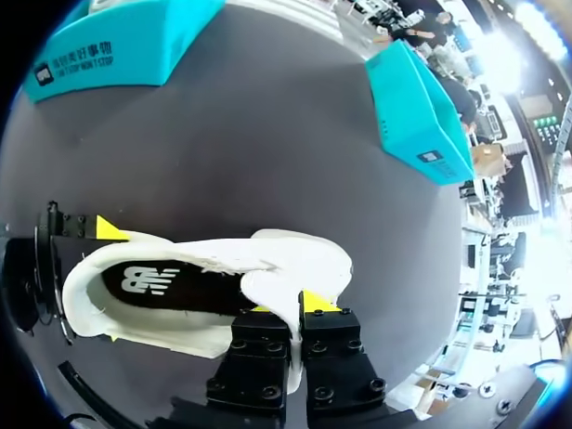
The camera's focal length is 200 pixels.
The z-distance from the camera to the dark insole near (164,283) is 147mm.
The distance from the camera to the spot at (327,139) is 293mm.
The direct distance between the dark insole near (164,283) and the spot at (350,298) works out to 264mm.
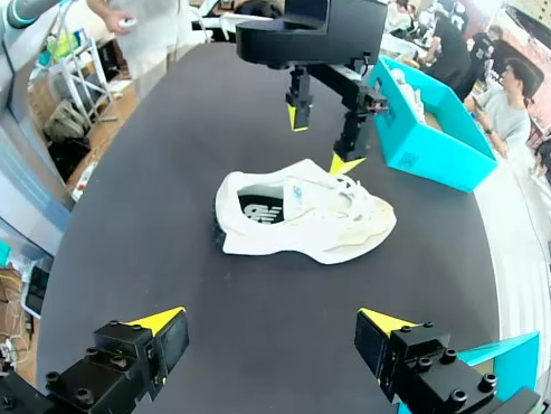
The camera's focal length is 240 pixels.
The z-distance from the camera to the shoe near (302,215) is 285mm.
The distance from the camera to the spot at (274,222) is 340mm.
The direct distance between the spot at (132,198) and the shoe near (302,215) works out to 312mm.
